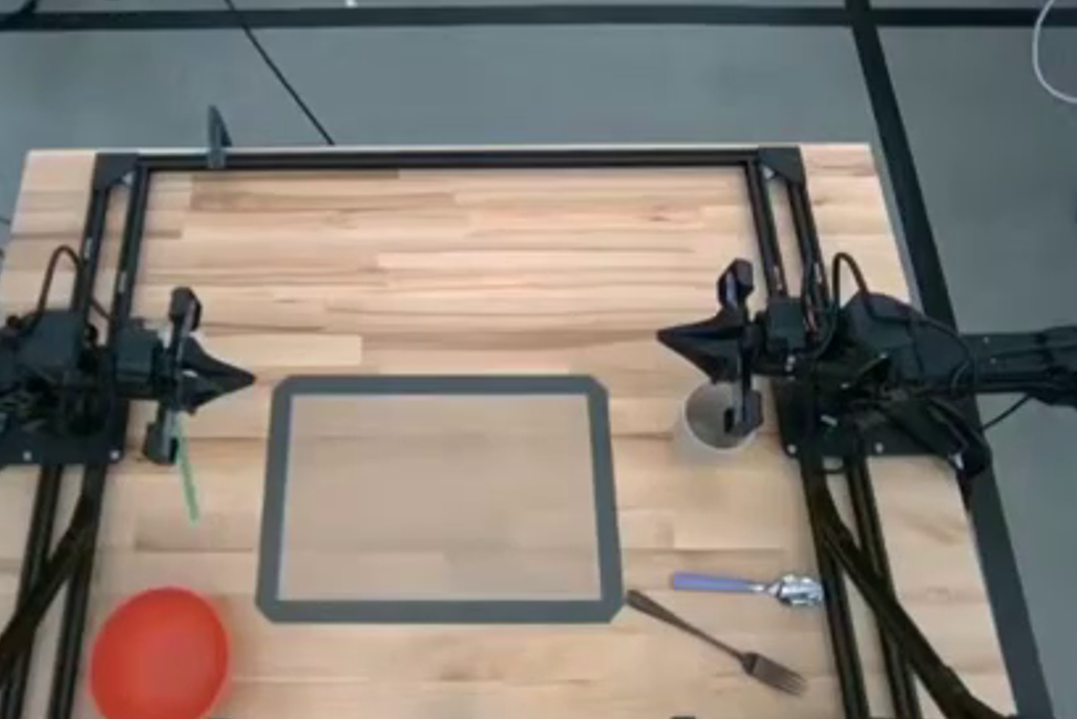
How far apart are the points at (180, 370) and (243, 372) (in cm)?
6.7
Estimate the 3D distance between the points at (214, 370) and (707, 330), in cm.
51.0
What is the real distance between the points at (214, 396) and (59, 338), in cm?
16.7
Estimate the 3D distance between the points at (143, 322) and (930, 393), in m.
0.85
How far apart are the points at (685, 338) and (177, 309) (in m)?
0.53
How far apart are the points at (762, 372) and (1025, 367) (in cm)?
27.4
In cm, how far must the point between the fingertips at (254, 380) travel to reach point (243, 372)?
1.4
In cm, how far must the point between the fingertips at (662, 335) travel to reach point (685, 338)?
2.4
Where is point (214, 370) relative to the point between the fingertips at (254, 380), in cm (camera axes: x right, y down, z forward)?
-4.0, -1.1, -0.4
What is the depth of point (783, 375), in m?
0.85
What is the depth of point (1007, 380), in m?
0.92
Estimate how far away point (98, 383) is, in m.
0.85
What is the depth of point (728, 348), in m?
0.84
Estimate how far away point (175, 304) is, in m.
0.88
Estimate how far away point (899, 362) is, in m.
0.83
